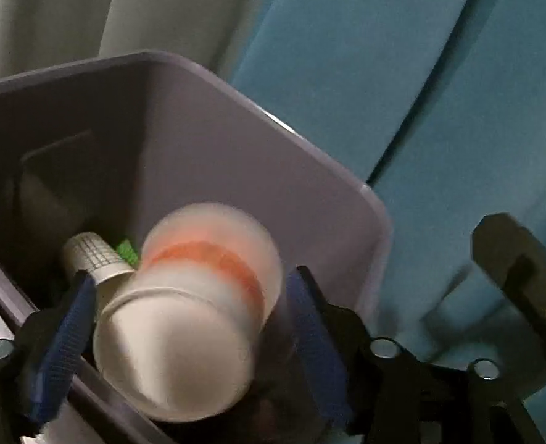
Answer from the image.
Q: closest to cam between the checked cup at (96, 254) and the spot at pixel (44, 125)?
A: Looking at the checked cup at (96, 254) and the spot at pixel (44, 125), the camera sits closer to the spot at pixel (44, 125).
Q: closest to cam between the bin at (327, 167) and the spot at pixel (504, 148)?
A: Looking at the bin at (327, 167) and the spot at pixel (504, 148), the camera sits closer to the spot at pixel (504, 148).
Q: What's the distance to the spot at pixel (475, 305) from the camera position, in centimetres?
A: Along the camera's viewing axis, the spot at pixel (475, 305) is 24.9 centimetres out.
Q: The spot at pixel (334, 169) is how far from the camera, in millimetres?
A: The camera sees the spot at pixel (334, 169) at a depth of 272 millimetres.
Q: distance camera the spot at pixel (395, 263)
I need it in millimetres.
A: The spot at pixel (395, 263) has a depth from the camera of 256 millimetres.
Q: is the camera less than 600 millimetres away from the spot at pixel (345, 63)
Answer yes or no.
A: Yes
